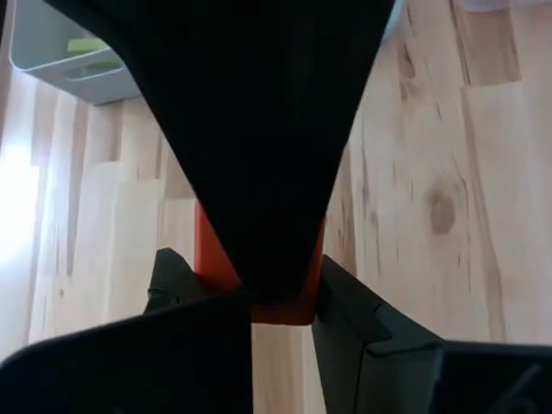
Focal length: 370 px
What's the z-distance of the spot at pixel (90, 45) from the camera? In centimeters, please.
The spot at pixel (90, 45) sits about 36.6cm away.
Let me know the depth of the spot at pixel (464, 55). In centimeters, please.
The camera is 30.1cm from the spot at pixel (464, 55).
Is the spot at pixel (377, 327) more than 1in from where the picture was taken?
Yes
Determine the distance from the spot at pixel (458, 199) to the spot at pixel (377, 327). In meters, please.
~0.244m
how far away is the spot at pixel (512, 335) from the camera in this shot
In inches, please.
Its depth is about 10.0in.
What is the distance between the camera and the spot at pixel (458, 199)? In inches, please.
About 11.0in from the camera.
